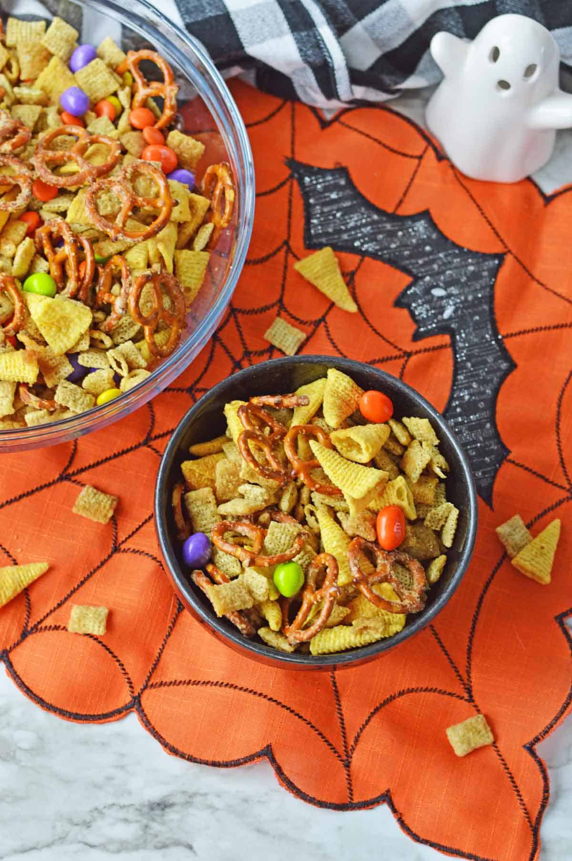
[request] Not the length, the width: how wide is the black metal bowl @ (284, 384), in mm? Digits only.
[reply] 140
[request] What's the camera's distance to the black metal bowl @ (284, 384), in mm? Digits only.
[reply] 621
